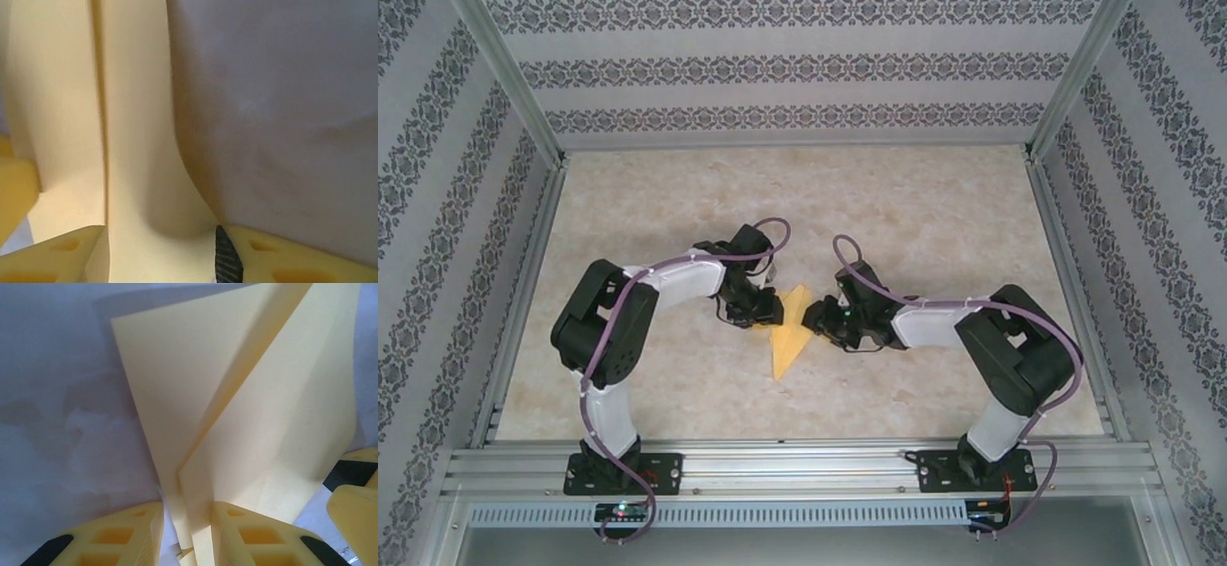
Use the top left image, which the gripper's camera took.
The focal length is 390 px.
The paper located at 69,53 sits 58 millimeters from the gripper's fingertips.
